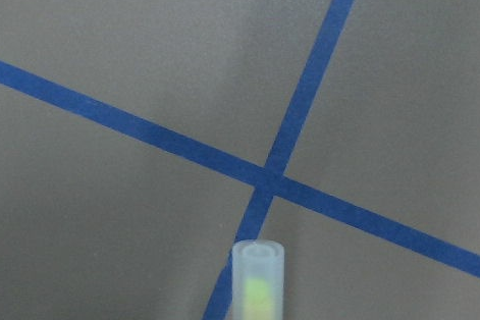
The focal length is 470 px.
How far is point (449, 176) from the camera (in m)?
0.23
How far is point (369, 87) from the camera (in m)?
0.23
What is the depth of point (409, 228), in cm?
22.5
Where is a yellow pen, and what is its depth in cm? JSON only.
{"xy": [257, 290], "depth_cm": 14.7}
